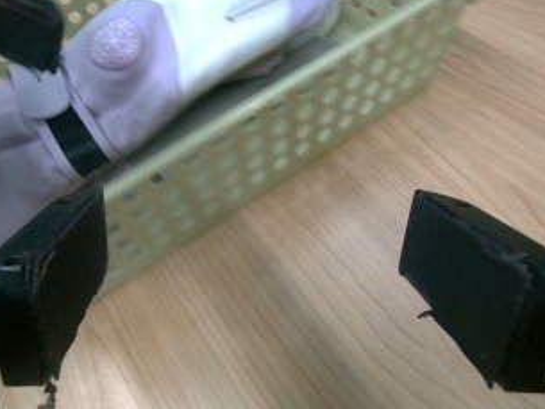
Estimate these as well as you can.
Q1. please estimate depth for the round embossed badge
[mm]
A1. 204

Q2. Estimate the distance from the camera to the glove. [mm]
A2. 188

Q3. Edge to edge, how wide is the round embossed badge? [mm]
A3. 29

